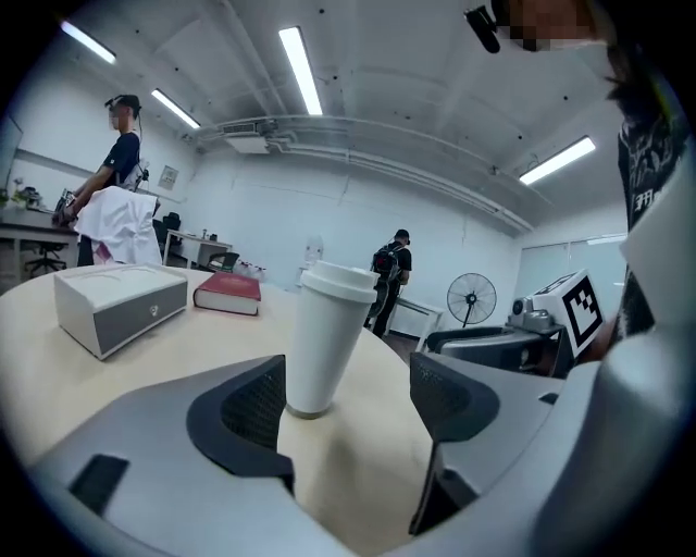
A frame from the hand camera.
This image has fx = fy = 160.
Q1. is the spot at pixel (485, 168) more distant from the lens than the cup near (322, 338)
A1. Yes.

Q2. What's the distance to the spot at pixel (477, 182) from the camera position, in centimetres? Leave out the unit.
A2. 256.9

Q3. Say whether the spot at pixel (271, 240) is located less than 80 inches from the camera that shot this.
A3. No.

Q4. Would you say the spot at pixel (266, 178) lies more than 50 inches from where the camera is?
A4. Yes.

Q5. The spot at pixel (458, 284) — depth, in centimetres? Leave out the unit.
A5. 232.3

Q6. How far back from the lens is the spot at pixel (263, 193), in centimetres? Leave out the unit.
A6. 303.5

